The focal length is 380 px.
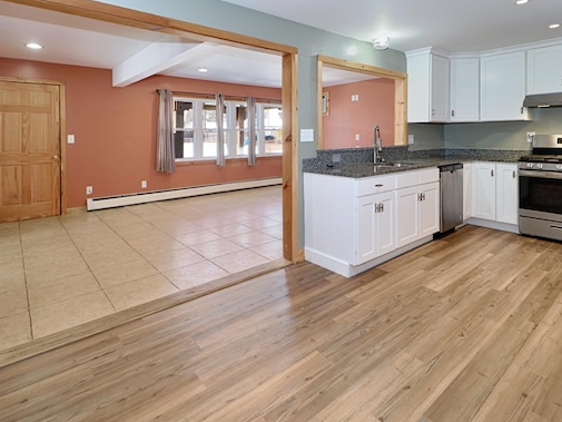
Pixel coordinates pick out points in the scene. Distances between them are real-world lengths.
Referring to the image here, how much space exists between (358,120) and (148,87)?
4.40m

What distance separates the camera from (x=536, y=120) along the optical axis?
4.89 m

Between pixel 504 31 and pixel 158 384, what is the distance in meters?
4.68

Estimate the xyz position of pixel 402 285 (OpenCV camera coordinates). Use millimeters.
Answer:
(1007, 623, 3151)

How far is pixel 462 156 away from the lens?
18.1 feet

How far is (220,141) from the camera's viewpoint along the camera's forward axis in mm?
8193

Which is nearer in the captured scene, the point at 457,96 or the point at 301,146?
the point at 301,146

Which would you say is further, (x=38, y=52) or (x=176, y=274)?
(x=38, y=52)

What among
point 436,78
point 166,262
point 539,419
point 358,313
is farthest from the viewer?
point 436,78

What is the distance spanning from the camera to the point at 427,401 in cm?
176

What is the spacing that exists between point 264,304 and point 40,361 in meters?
1.45

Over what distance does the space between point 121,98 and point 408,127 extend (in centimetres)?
490

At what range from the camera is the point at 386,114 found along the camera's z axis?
7745mm

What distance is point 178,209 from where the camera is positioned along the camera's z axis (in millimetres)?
6523

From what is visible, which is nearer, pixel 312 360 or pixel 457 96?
pixel 312 360

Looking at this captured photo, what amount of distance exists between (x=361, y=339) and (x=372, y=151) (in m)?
2.85

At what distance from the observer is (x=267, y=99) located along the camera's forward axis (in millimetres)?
9022

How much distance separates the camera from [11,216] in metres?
5.67

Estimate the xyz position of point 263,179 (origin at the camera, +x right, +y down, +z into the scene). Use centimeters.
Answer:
(-44, -75, 915)

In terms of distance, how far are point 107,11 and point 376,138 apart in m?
3.15

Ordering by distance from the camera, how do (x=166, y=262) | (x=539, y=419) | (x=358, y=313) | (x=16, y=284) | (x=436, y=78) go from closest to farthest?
(x=539, y=419) → (x=358, y=313) → (x=16, y=284) → (x=166, y=262) → (x=436, y=78)

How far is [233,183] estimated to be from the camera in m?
8.55

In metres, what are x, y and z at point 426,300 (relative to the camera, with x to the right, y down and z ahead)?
(1.10, 0.67, 2.86)
